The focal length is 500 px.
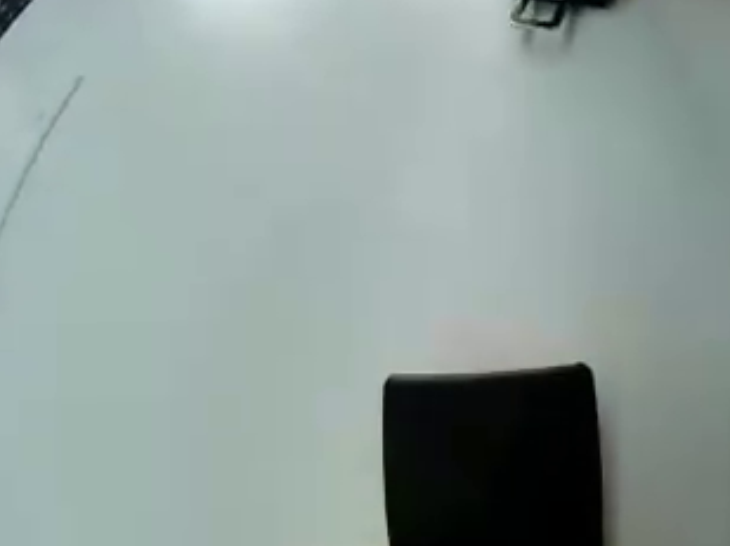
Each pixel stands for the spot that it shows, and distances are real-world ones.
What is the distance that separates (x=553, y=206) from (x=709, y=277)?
5.7 cm

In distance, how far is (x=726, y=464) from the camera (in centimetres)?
10.6

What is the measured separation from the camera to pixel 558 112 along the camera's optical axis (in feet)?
0.571

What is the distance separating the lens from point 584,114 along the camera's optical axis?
0.559 ft

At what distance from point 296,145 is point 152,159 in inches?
3.46

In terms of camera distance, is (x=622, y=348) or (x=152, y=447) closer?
(x=622, y=348)

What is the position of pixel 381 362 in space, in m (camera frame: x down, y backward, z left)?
(0.027, -0.153, -0.005)

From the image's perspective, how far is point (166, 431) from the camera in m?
0.169

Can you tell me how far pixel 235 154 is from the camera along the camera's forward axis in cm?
21.6

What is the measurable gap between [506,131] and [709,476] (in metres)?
0.138

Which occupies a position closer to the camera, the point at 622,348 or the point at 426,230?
the point at 622,348

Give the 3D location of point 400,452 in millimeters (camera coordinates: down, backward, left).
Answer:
(39, -104, -7)

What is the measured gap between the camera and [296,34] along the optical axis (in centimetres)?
24.7

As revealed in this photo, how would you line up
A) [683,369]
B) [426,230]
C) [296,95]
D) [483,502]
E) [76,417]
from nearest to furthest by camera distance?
[483,502]
[683,369]
[426,230]
[76,417]
[296,95]

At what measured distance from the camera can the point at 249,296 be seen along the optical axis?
0.590ft

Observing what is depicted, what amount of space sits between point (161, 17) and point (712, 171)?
0.369m

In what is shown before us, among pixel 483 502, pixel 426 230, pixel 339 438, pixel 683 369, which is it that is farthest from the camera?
pixel 426 230

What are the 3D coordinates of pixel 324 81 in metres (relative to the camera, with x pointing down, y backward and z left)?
(-0.088, -0.220, 0.022)

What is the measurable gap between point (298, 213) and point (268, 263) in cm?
2.2

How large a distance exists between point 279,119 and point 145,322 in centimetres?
10.3

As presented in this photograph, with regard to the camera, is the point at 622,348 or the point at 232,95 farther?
the point at 232,95

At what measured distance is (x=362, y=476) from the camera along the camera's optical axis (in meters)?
0.140

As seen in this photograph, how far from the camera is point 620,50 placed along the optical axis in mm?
181
